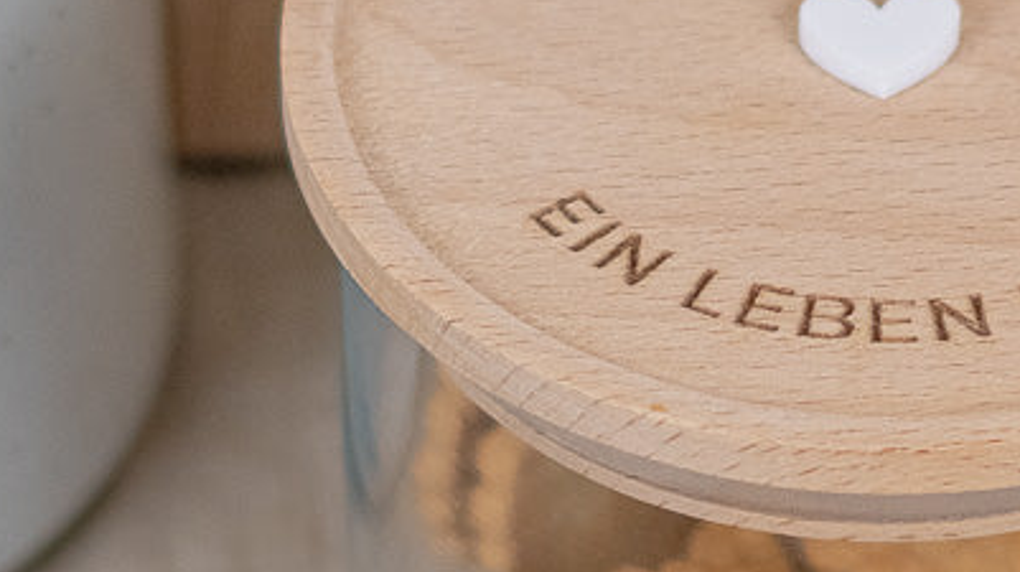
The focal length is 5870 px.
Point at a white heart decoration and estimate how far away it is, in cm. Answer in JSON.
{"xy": [881, 36], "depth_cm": 57.3}
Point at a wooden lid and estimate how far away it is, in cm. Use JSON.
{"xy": [942, 209], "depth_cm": 56.0}
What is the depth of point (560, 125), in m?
0.57
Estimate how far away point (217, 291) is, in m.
0.70
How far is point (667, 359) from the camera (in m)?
0.54
